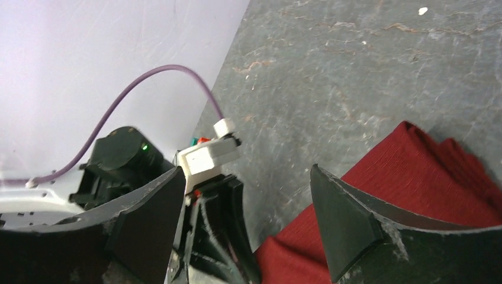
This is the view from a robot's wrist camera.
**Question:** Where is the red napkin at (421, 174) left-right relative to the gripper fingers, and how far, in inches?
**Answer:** Right 4.7 inches.

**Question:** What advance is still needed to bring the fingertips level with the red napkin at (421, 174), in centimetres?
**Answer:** About 1.2 centimetres.

